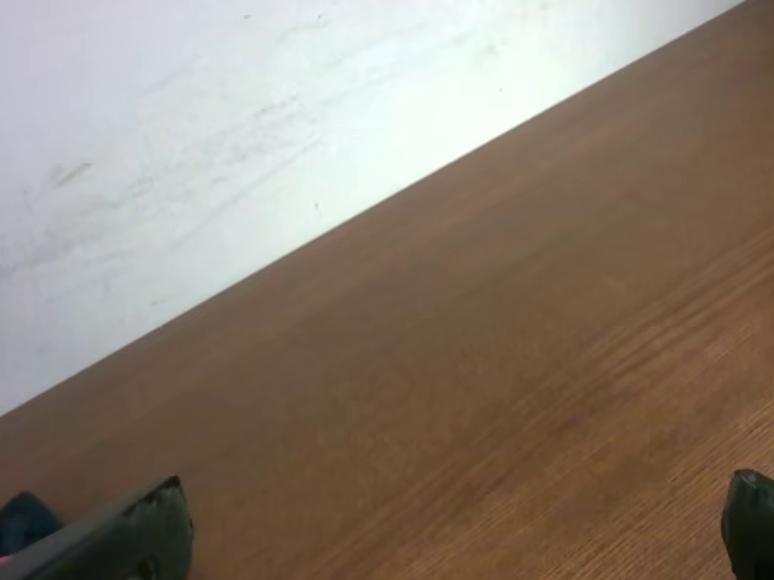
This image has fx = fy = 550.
Question: Still short of the dark garment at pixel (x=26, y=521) after the jaws advance 35cm straight ahead?
[A] No
[B] Yes
Answer: [A]

Question: how far left-right is the dark garment relative to the hand
[A] right: 26.9cm
[B] left: 26.9cm
Answer: [B]

